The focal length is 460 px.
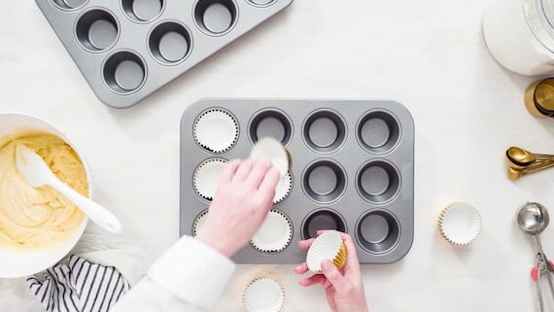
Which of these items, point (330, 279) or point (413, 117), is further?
point (413, 117)

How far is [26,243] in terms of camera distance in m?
0.73

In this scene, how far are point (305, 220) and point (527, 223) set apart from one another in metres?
0.41

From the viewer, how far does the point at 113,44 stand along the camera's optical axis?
2.62 feet

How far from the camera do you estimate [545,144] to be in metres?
0.84

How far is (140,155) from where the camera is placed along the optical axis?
0.83 meters

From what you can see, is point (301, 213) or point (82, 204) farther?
point (301, 213)

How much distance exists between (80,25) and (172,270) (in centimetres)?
49

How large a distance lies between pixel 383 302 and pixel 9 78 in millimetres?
793

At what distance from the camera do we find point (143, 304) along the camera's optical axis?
1.86 ft

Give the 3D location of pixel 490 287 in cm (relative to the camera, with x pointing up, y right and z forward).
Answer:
(-24, 39, 84)

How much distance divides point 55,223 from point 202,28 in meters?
0.41

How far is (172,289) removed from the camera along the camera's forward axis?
0.57m

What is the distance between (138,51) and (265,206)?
39cm

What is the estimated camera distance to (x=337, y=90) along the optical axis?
2.74 ft

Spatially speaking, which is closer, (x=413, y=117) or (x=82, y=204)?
(x=82, y=204)

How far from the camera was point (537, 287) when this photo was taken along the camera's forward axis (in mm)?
829

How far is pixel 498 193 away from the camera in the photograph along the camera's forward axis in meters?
0.84

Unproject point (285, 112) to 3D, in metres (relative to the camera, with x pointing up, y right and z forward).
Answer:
(0.08, 0.01, 0.79)

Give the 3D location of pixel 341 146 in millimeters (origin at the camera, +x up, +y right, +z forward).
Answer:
(17, 111, 784)

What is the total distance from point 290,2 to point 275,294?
1.69 ft
